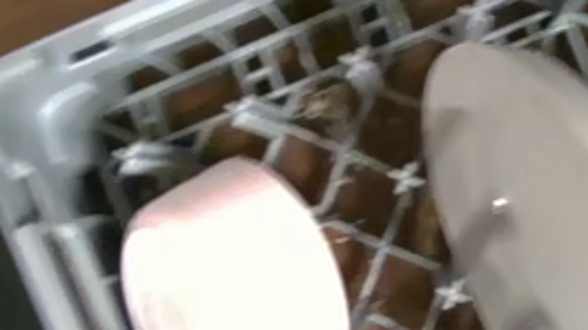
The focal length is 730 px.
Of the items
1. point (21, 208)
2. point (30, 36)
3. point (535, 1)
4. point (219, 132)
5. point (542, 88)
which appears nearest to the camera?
point (542, 88)

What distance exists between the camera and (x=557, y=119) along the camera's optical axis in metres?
0.21

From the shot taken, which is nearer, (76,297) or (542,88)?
(542,88)

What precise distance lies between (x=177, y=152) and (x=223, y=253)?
0.12 meters

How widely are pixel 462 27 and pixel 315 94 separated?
87 mm

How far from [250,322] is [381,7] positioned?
0.601 feet

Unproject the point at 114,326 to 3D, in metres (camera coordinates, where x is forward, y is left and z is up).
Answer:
(0.356, 0.083, -0.076)

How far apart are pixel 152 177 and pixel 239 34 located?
9.1cm

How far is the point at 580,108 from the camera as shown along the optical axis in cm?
20.6

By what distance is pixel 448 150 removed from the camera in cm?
33.1

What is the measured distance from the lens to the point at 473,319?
37.9 cm

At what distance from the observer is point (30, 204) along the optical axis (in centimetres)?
34.4

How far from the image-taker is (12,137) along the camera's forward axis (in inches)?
13.70

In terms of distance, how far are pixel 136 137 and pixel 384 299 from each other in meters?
0.16

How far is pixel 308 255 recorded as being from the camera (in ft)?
0.98

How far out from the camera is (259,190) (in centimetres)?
30.9

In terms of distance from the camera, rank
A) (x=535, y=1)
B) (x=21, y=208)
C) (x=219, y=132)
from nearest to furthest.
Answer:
(x=21, y=208) < (x=535, y=1) < (x=219, y=132)

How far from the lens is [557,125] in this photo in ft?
0.71

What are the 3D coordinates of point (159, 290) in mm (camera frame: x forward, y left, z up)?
(325, 57, -55)

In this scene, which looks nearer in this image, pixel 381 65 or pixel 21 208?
pixel 21 208

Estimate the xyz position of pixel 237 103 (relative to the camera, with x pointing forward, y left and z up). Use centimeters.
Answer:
(40.9, 2.9, 3.3)

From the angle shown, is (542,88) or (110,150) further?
(110,150)

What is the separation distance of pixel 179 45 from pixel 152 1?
68 mm
